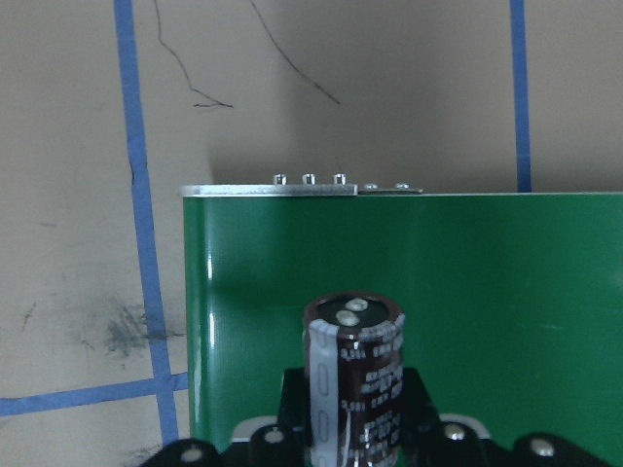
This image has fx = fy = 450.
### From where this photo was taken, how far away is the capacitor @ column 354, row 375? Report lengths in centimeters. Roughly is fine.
approx. 13 centimeters

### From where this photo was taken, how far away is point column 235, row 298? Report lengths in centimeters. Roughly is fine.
approx. 21 centimeters

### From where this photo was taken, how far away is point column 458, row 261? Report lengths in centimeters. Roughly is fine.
approx. 23 centimeters

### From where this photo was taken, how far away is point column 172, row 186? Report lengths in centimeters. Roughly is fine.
approx. 27 centimeters

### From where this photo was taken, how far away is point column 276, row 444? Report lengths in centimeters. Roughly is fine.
approx. 11 centimeters

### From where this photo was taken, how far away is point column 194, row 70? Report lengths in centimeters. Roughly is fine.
approx. 27 centimeters

